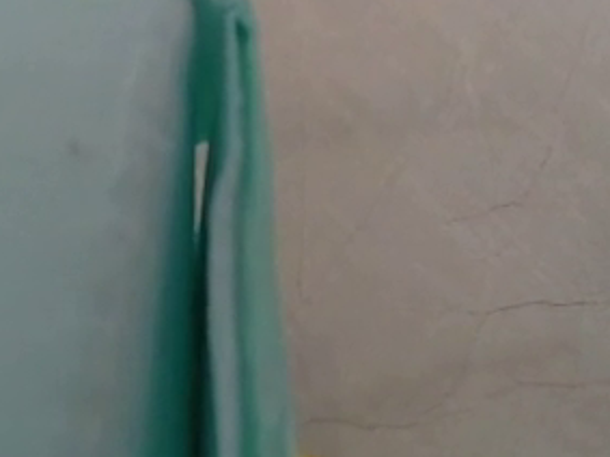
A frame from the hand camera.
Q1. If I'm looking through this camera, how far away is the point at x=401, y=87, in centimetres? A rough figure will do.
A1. 15 centimetres

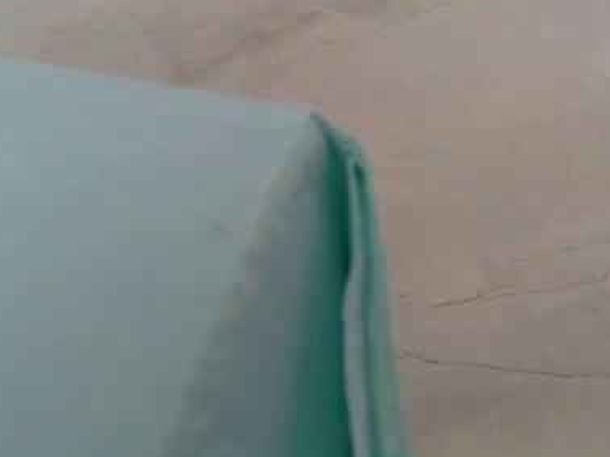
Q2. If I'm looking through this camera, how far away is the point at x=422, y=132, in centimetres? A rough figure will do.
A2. 20 centimetres

